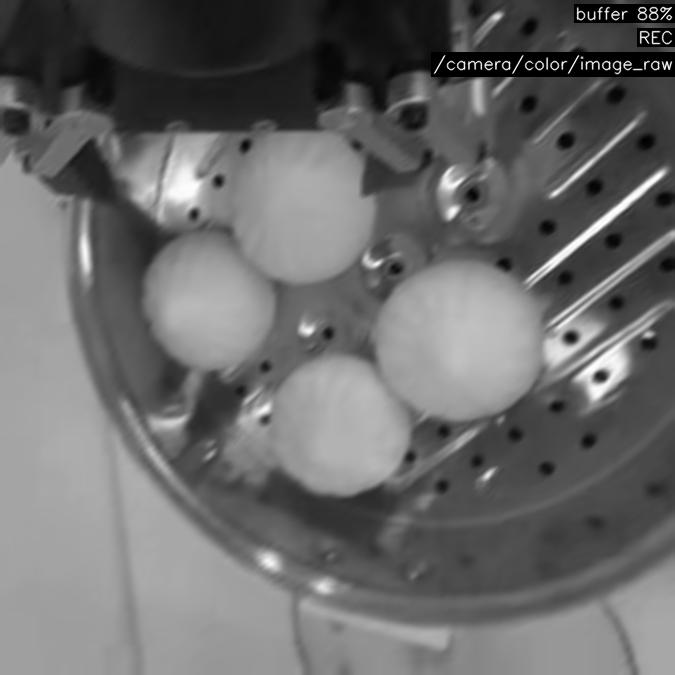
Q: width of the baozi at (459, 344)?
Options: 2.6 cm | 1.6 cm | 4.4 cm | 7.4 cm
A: 7.4 cm
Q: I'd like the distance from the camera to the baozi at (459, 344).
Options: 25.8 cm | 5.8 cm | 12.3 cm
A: 25.8 cm
